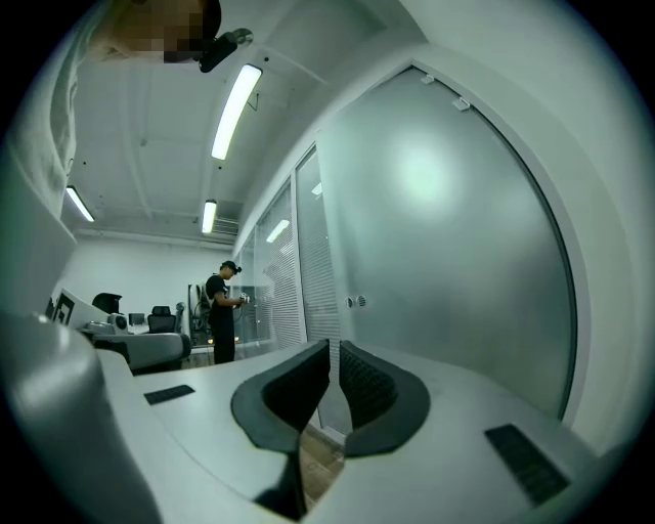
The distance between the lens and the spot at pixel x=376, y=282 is 63.6 cm.
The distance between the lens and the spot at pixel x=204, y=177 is 233.0 cm.
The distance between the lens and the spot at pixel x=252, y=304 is 213.8 cm.
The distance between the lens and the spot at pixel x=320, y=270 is 95.0 cm.
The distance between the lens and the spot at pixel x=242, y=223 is 320.4 cm.
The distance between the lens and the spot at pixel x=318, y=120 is 114.8 cm.
